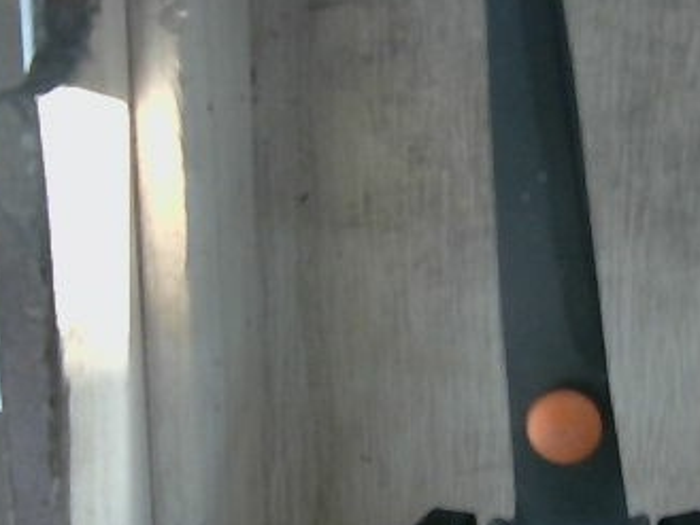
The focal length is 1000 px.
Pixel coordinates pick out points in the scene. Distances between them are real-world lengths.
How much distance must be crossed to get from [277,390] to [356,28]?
8.3 centimetres

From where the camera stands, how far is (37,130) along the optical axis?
0.164m

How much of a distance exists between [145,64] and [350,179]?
52 millimetres

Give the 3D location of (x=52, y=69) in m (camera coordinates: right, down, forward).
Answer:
(-0.048, -0.032, 0.174)

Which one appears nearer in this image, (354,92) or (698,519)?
(698,519)

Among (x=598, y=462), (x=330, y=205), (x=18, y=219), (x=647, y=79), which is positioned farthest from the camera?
(x=330, y=205)

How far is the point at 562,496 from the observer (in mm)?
131

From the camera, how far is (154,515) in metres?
0.200

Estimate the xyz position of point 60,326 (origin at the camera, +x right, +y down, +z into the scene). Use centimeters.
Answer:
(-4.7, 1.1, 17.0)

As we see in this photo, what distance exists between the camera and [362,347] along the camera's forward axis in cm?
22.6

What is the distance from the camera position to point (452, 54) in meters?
0.211

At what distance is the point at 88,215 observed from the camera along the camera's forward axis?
0.175m

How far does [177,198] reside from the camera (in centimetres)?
19.2

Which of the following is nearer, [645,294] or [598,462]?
[598,462]

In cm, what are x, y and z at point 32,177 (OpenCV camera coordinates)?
(-4.9, -1.3, 16.5)

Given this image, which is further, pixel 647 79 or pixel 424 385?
pixel 424 385

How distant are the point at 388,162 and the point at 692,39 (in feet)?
0.227

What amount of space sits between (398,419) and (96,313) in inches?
3.02

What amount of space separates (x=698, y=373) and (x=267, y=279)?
98 millimetres

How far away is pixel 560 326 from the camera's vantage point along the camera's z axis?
5.00 inches

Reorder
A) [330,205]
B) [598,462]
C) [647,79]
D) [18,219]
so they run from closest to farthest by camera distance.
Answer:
[598,462] → [18,219] → [647,79] → [330,205]

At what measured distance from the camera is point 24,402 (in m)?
0.171

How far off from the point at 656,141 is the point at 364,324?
2.97 inches
